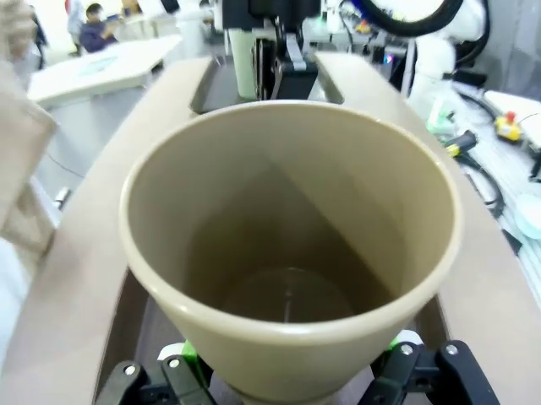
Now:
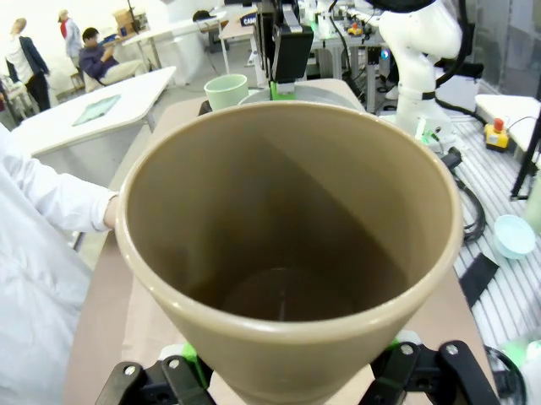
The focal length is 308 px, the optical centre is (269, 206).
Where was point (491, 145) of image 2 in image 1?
[502, 136]
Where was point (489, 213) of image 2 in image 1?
[507, 195]
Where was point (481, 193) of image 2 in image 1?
[497, 176]
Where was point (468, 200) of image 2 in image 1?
[486, 180]
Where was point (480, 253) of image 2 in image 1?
[502, 229]
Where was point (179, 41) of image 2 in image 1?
[181, 27]
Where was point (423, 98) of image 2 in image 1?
[443, 78]
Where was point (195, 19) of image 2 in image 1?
[201, 5]
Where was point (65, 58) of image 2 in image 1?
[65, 34]
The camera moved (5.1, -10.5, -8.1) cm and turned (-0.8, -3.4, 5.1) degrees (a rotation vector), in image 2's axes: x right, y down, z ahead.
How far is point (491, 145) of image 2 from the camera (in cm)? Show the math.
Match in image 1: (502, 136)
Lens distortion: too large to triangulate
Depth by eye ≈ 80.0 cm
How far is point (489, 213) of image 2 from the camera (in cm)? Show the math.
Match in image 1: (507, 195)
Lens distortion: too large to triangulate
Depth by eye ≈ 63.3 cm
